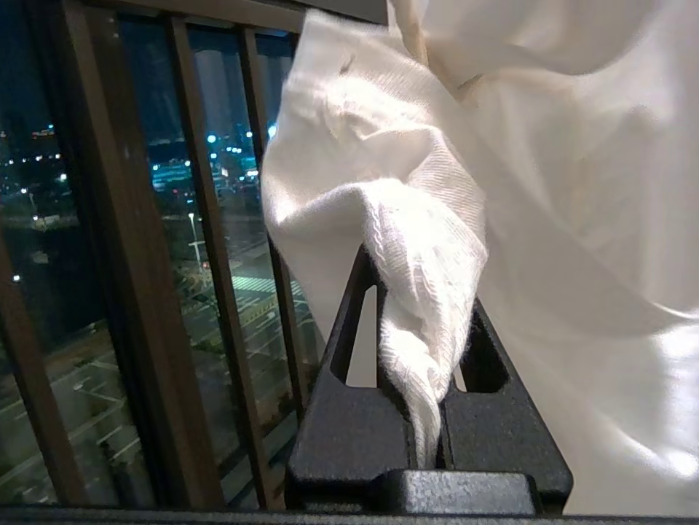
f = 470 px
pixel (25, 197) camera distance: 44 cm
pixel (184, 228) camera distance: 60 cm
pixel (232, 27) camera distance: 65 cm
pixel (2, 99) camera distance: 42 cm
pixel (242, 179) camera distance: 69 cm
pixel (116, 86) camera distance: 51 cm
